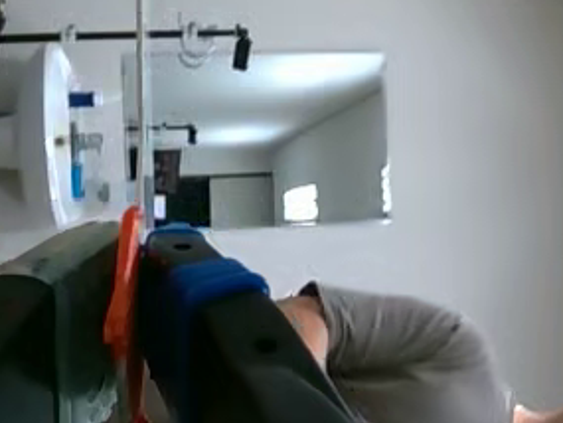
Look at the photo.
How far off is the orange handle located at (125,313) from whoever took this picture? 0.3 ft
How far off is the spot at pixel (445,119) from whoever took this picture? 8.5 ft
How far off is the spot at pixel (48,66) from whoever took this picture? 6.7 ft
How far off is the spot at pixel (56,38) from whoever took this picture? 5.7 ft
How far off is the spot at pixel (127,56) from whoever took this picture? 8.1 ft
How far off is the spot at pixel (372,204) from whoever took this picture? 8.7 ft
The spot at pixel (52,133) and the spot at pixel (309,153): which is further from the camera? the spot at pixel (309,153)
How far is the spot at pixel (372,204) located from the orange handle located at (125,313)? 8.4 ft
